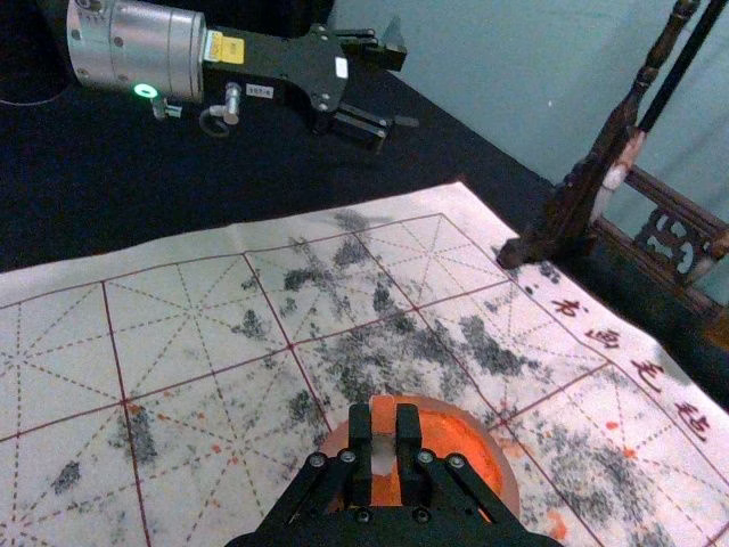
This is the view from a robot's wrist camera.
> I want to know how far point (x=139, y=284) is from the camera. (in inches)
12.3
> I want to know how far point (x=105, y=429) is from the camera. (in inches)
9.3
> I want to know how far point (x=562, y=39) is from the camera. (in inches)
18.4
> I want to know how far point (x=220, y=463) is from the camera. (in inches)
9.0
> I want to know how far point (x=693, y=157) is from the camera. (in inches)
15.2
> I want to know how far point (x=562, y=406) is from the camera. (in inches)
11.1
